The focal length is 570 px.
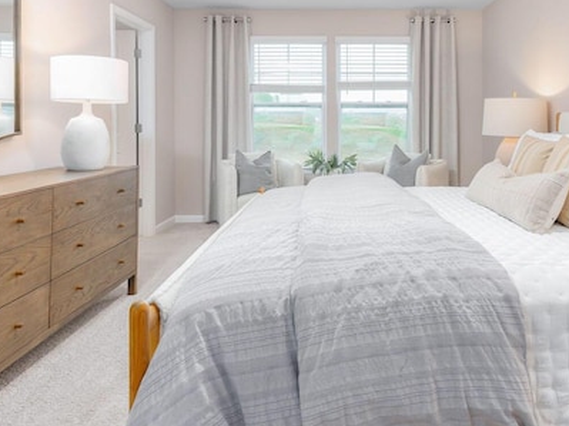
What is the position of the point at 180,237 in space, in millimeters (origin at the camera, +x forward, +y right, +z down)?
(5893, -1028, 241)

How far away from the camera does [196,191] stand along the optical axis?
676 centimetres

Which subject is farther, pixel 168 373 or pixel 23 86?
pixel 23 86

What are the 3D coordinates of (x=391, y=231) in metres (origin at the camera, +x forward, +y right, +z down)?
(1.83, 0.35, 0.06)

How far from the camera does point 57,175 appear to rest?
3235 mm

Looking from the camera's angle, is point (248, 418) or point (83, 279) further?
point (83, 279)

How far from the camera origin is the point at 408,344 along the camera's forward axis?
4.28ft

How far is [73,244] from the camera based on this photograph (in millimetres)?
3022

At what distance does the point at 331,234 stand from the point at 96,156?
2.16 metres

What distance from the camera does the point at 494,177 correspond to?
272cm

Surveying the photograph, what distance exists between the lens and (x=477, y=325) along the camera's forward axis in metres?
1.31

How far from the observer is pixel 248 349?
52.4 inches

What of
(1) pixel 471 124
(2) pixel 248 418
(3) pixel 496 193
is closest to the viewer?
(2) pixel 248 418

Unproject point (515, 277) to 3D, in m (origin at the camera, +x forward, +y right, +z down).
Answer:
(1.45, 0.60, 0.17)

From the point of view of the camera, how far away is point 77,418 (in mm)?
2206

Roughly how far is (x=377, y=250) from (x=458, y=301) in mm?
321

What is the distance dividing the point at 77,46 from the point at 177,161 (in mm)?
2589

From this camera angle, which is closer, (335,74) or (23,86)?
(23,86)

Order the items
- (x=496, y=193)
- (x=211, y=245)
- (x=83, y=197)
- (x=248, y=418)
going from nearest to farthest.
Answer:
(x=248, y=418)
(x=211, y=245)
(x=496, y=193)
(x=83, y=197)

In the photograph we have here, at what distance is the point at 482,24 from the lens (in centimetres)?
619

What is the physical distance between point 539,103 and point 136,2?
3640 millimetres

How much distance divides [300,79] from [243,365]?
18.2 feet

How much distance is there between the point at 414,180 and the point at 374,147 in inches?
46.1
